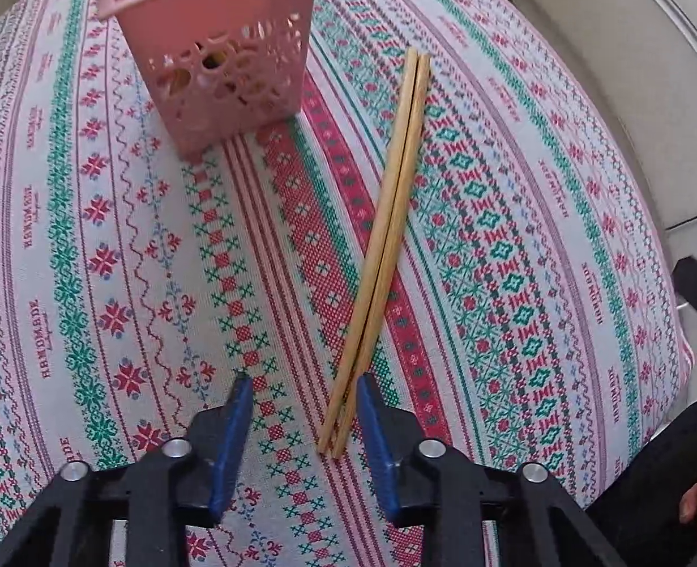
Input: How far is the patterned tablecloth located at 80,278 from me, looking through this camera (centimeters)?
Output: 13.3
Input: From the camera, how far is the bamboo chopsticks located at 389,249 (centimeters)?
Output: 16.2
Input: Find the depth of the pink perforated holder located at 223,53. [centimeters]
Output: 10.4
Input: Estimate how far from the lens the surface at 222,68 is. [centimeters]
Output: 11.2
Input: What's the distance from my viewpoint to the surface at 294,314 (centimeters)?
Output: 14.9
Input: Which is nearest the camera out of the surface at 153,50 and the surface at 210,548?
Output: surface at 153,50
